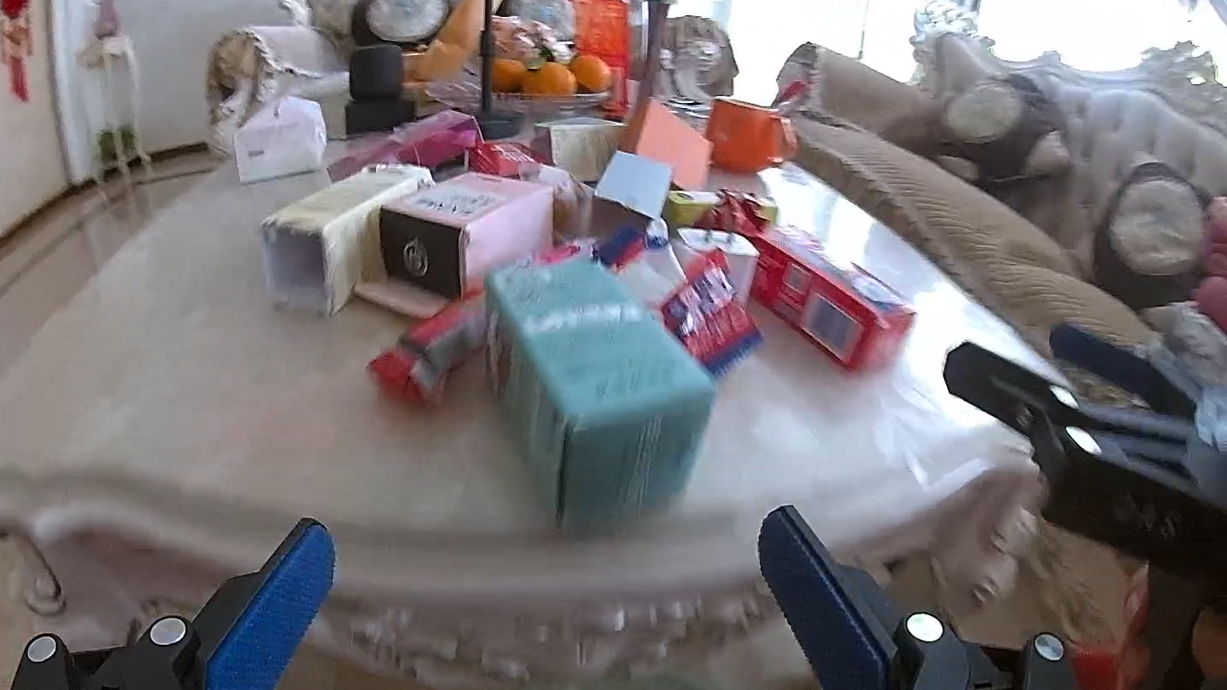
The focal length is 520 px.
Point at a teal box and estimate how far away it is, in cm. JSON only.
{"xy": [605, 401], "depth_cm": 13.6}
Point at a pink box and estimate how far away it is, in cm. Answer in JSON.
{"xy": [453, 232], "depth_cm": 23.7}
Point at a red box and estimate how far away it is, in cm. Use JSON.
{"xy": [860, 321], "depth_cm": 22.7}
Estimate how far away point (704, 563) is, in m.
0.162
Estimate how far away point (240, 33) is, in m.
1.180
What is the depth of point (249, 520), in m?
0.156
